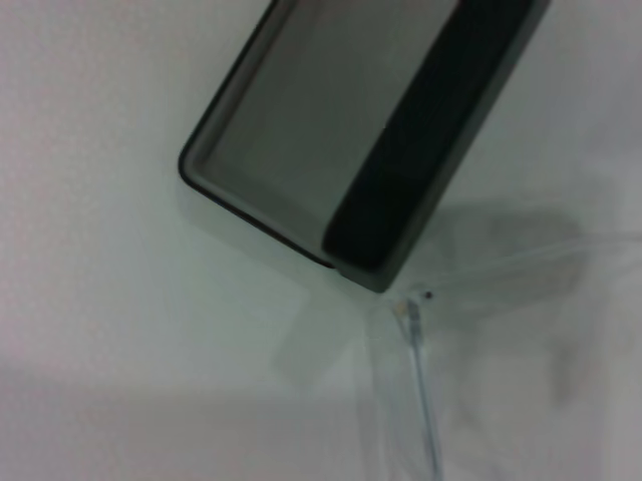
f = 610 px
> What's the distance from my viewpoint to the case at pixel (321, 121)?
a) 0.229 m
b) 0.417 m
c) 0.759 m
a
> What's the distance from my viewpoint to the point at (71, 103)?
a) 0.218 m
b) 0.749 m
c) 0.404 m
a
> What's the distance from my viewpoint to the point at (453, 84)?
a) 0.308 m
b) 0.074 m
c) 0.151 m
c
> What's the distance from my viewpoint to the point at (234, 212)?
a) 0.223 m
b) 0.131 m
a
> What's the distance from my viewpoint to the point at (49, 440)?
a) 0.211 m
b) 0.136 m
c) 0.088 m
a
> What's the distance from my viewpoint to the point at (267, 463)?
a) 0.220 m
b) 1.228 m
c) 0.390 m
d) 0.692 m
a
